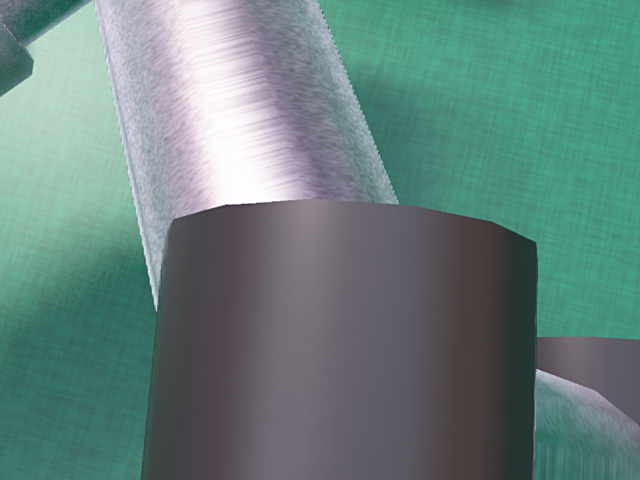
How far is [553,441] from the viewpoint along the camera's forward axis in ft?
0.751

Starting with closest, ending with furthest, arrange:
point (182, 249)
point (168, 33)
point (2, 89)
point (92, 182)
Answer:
1. point (182, 249)
2. point (168, 33)
3. point (2, 89)
4. point (92, 182)

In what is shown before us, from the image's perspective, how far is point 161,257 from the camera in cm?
22.4

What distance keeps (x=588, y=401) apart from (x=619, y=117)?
24.6 centimetres

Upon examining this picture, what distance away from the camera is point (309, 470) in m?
0.173

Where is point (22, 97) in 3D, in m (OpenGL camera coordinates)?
(-0.131, 0.063, -0.491)

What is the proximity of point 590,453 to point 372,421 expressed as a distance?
90mm

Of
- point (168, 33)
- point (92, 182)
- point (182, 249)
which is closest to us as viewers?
point (182, 249)

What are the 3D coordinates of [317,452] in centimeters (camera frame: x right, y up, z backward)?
(0.0, -3.3, -17.4)

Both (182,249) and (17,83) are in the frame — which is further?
(17,83)

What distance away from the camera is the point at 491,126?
1.606ft

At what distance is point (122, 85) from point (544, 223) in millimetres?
266

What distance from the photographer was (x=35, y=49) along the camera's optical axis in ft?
1.628

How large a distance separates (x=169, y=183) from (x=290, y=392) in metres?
0.066

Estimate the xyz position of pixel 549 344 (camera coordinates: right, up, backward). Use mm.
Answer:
(63, -29, -305)

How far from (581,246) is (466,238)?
303mm

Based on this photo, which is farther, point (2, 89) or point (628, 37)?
point (628, 37)

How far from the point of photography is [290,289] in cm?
18.1

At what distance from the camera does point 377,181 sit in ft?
0.750

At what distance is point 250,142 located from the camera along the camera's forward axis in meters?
0.223

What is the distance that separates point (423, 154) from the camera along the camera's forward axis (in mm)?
486

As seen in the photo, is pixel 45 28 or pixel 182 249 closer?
pixel 182 249

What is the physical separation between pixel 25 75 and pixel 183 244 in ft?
0.527
